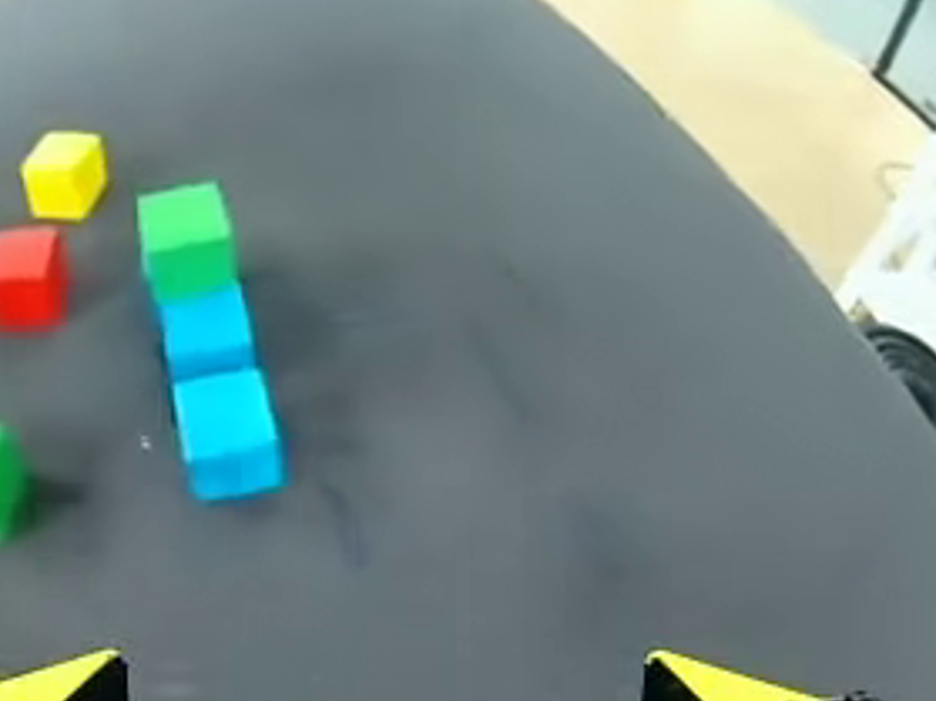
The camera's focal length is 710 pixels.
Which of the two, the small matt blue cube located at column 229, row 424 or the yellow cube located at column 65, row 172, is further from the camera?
In this photo, of the small matt blue cube located at column 229, row 424 and the yellow cube located at column 65, row 172, the more distant one is the yellow cube.

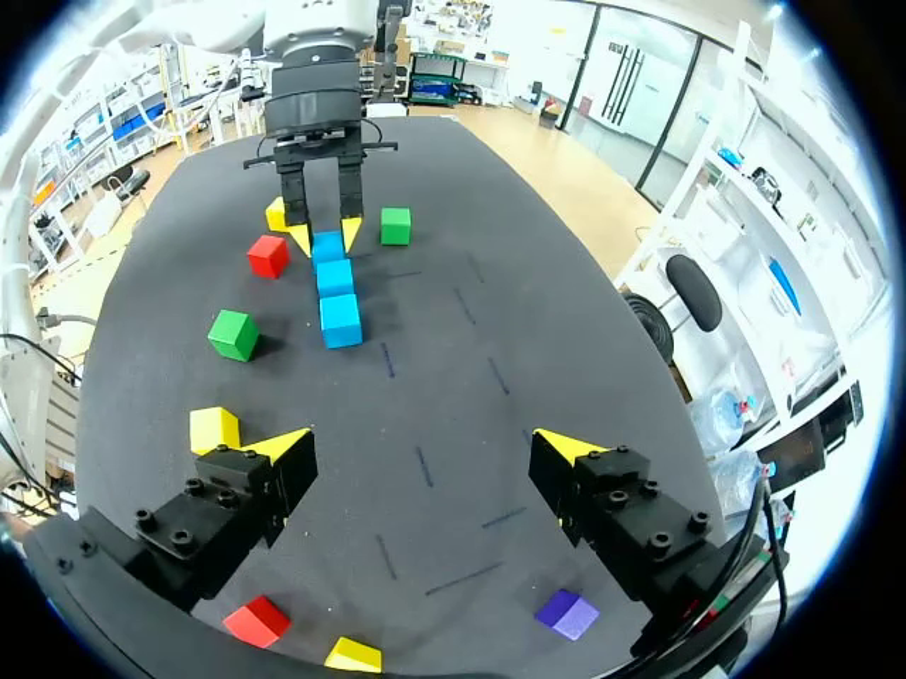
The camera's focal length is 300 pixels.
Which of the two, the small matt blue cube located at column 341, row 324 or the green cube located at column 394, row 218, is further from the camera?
In this photo, of the small matt blue cube located at column 341, row 324 and the green cube located at column 394, row 218, the more distant one is the green cube.

